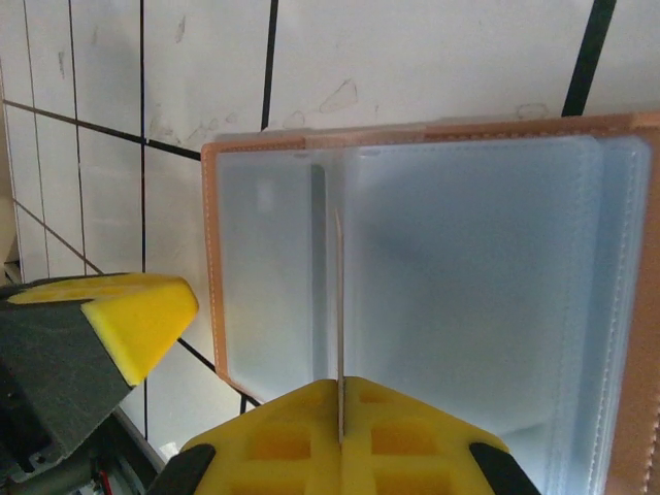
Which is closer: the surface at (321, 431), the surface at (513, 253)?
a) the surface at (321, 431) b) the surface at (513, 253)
a)
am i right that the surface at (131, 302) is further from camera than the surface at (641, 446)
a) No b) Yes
b)
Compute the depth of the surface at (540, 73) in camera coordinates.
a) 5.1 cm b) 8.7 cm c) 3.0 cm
b)
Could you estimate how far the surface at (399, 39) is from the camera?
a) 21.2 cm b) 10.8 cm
b)
